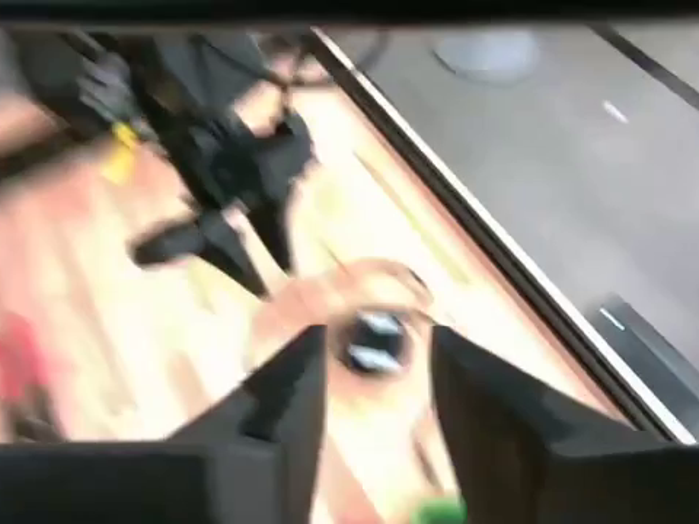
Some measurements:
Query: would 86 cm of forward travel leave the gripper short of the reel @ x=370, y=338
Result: no
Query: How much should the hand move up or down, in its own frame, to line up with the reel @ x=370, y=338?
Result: down 22.0 cm
